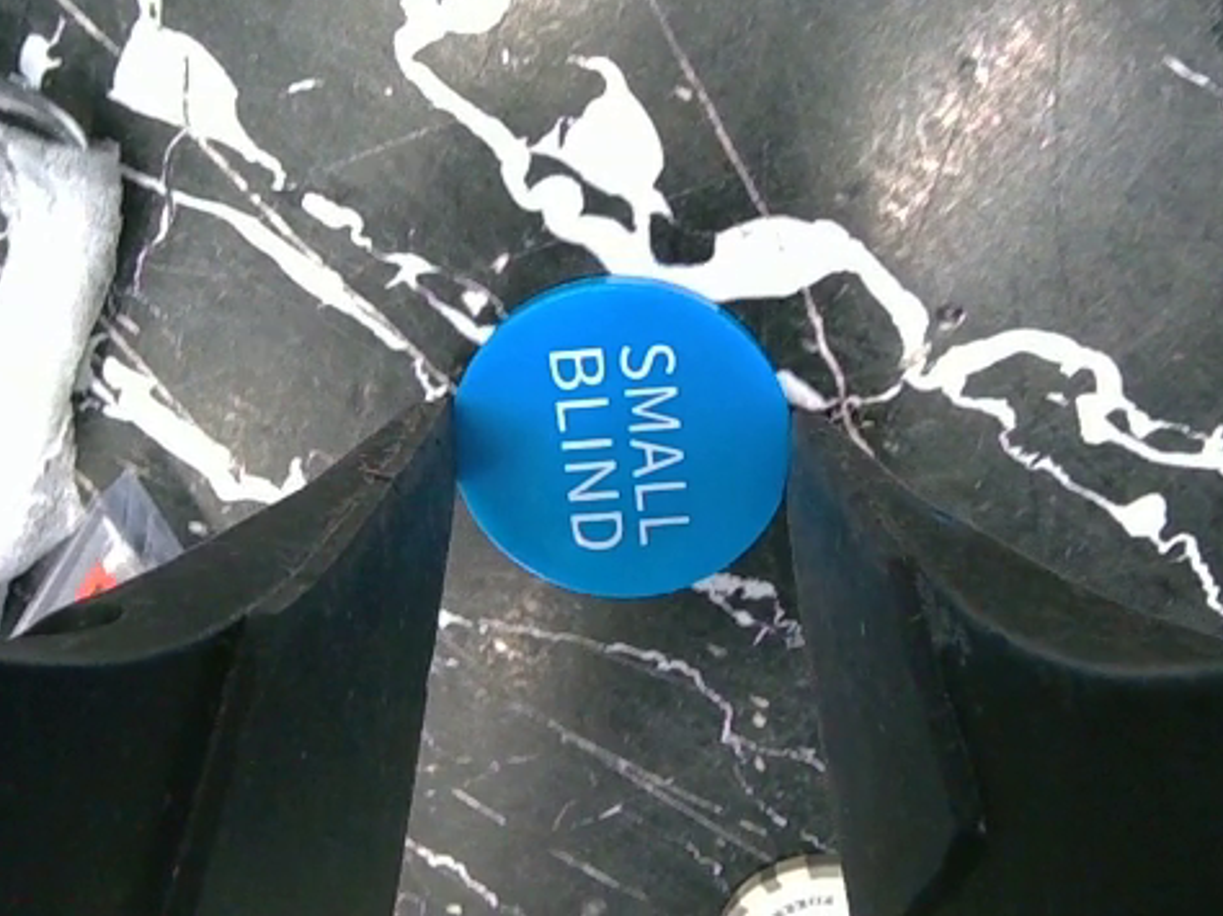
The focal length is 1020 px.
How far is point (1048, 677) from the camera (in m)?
0.056
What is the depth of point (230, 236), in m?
0.147
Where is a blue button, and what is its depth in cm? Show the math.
Position in the image: (620, 408)
Opposite edges: (621, 279), (621, 597)
Size in the image = 597 - 279 = 318 px
Real size ≈ 4.9 cm
Depth = focal length · real size / size in the image = 1020 · 4.9 / 318 = 15.7 cm
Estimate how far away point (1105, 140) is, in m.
0.137
